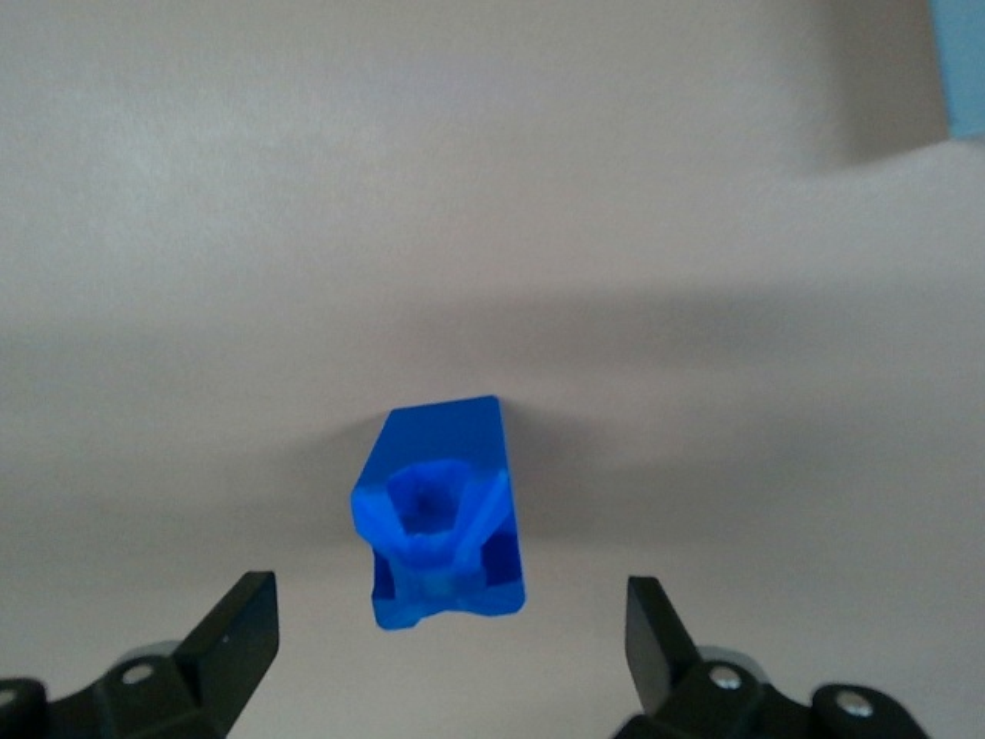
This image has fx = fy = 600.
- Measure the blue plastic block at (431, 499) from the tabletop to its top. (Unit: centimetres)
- 8.7 cm.
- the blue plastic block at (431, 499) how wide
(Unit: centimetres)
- 4.4 cm.
